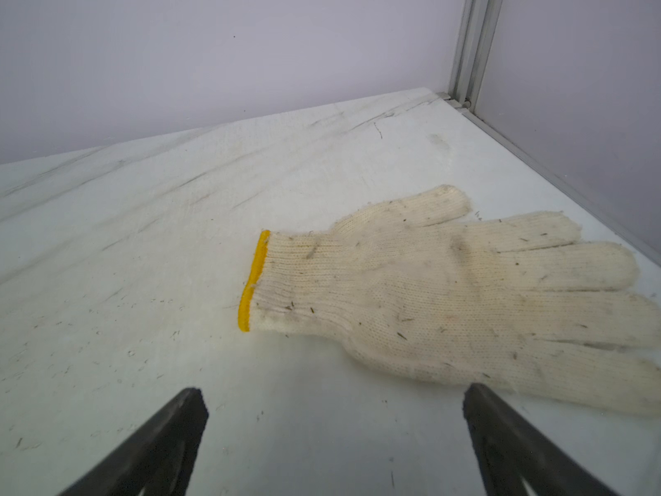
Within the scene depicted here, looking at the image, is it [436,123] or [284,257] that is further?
[436,123]

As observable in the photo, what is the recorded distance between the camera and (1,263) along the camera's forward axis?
21.5 centimetres

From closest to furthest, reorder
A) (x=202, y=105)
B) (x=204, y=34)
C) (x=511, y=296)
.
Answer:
(x=511, y=296) < (x=204, y=34) < (x=202, y=105)

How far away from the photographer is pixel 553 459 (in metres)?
0.063

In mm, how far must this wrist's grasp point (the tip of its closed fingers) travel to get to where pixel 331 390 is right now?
51

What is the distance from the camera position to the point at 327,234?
19.9 cm

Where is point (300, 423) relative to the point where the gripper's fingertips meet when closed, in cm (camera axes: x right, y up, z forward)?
(-1.5, -2.9, 3.9)

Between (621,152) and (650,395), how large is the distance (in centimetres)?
22.1

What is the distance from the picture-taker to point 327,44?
1.136ft

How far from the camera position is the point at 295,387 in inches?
5.70

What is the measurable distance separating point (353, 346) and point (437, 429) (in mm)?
51

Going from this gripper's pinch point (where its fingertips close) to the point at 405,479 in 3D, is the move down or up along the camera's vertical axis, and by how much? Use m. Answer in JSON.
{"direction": "down", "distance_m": 0.042}

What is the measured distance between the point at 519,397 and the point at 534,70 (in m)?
0.343

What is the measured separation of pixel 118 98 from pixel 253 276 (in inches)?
12.71

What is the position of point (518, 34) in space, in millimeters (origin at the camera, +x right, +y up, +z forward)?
(223, 235, 325)

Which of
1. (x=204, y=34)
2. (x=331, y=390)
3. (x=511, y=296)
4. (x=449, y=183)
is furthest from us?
(x=204, y=34)

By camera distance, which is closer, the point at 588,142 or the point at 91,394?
the point at 91,394

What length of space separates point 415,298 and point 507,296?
5.4 centimetres

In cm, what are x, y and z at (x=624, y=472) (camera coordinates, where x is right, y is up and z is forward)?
(12.1, -8.6, 11.6)

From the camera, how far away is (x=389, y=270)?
178mm

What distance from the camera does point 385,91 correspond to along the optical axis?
39.9 cm

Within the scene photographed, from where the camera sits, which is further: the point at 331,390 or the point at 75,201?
the point at 75,201

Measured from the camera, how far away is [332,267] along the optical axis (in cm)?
18.0

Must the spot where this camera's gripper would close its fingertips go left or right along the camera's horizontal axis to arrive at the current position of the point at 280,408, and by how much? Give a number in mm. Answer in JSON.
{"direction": "left", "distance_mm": 25}

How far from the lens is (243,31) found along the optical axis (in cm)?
32.0

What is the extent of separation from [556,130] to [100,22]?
50.3 cm

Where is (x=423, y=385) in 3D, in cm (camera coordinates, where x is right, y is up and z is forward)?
(4.7, -6.5, 14.2)
